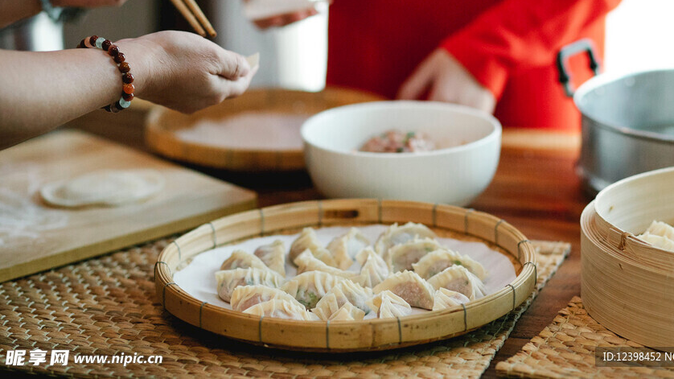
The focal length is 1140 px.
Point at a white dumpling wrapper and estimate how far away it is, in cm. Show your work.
Pixel: (104, 188)
Edge pixels: (42, 195), (162, 180)
Size in the image = sqrt((162 - 42)^2 + (195 - 180)^2) = 121 px
Actual size ≈ 11.6 cm
Depth = focal length * actual size / size in the image = 1140 * 11.6 / 121 = 109.3 cm
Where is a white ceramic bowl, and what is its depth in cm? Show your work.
Pixel: (404, 168)
Edge pixels: (305, 150), (498, 153)
Size in the image = sqrt((498 - 305)^2 + (153 - 150)^2) = 193 px
Actual size ≈ 17.7 cm
Depth = focal length * actual size / size in the image = 1140 * 17.7 / 193 = 104.5 cm
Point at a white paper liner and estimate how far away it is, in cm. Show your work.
Pixel: (212, 261)
Edge pixels: (173, 276), (509, 259)
Size in the image = sqrt((509 - 173)^2 + (276 - 259)^2) = 336 px
Actual size ≈ 27.2 cm
Depth = focal length * actual size / size in the image = 1140 * 27.2 / 336 = 92.3 cm
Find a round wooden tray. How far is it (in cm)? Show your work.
Pixel: (346, 331)
Edge pixels: (158, 282), (534, 269)
Size in the image = sqrt((534 - 158)^2 + (282 - 269)^2) = 376 px
Actual size ≈ 28.1 cm
Depth = focal length * actual size / size in the image = 1140 * 28.1 / 376 = 85.2 cm
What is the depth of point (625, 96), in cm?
114.1
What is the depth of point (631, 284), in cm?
81.7
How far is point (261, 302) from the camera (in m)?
0.846
